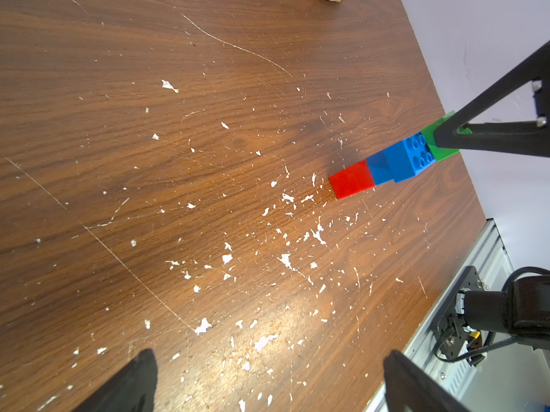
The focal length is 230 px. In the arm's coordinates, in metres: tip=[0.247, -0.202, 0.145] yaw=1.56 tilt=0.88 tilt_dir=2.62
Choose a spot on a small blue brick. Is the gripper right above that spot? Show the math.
Small blue brick: pixel (410, 156)
Going straight down, the gripper lands at: (193, 313)
Gap right in the picture: about 0.153 m
Gap up in the picture: about 0.126 m
Picture right, in the arm's axes = (cos(yaw), sin(yaw)) = (cos(1.56), sin(1.56)) = (0.011, 1.000)
Picture up, in the arm's axes = (-sin(yaw), cos(yaw)) = (-1.000, 0.011)
Move = gap right * picture right + gap up * picture up = 0.153 * (0.011, 1.000) + 0.126 * (-1.000, 0.011) = (-0.124, 0.154) m
Target = tip + move = (0.247, -0.202) + (-0.124, 0.154) = (0.123, -0.048) m
Distance to move = sqrt((-0.124)^2 + 0.154^2) = 0.198 m
Lined up (within 0.02 m)? 0.198 >= 0.02, so no
